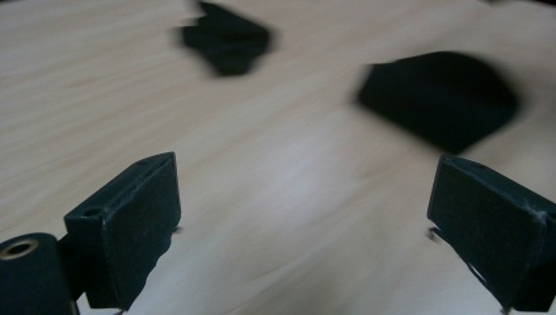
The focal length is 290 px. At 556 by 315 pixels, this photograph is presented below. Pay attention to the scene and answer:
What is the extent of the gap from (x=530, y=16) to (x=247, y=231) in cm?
44.6

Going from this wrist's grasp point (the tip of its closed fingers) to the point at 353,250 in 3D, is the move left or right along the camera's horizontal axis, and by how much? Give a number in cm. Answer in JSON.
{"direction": "right", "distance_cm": 2.9}

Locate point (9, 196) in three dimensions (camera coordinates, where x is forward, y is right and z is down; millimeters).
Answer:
(166, -158, 23)

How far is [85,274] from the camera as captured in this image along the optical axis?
0.202 ft

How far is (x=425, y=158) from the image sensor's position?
0.19 meters

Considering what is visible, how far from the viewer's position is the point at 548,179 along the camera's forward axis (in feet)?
0.59

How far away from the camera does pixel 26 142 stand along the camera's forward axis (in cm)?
19.5

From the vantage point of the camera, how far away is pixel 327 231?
154 mm

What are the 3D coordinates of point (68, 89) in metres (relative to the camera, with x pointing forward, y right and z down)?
(0.237, -0.176, -0.057)

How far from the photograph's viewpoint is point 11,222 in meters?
0.15

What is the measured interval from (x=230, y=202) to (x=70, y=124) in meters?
0.14

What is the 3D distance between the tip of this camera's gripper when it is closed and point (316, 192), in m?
0.06

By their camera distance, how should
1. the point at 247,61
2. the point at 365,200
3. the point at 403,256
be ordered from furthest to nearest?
the point at 247,61, the point at 365,200, the point at 403,256

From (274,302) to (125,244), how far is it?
8.6 cm

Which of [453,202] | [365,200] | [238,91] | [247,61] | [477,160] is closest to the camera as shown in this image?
[453,202]

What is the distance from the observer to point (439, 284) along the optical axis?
13.5 centimetres

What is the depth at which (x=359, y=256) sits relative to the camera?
0.473ft

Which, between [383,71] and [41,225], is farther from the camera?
[383,71]

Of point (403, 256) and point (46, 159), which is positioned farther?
point (46, 159)

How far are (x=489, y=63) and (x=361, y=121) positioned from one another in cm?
16.9

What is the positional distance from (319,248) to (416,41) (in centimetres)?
26.5

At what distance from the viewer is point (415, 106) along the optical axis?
0.745 ft

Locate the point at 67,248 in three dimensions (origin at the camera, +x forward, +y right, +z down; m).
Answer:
(0.060, -0.045, 0.019)

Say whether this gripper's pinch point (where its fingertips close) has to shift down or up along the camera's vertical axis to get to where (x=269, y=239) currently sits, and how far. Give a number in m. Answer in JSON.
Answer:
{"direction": "down", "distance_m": 0.036}

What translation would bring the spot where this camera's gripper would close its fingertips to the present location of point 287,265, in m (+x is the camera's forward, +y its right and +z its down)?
(0.027, -0.005, 0.046)

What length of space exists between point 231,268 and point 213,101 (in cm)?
13.6

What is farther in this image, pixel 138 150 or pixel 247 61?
pixel 247 61
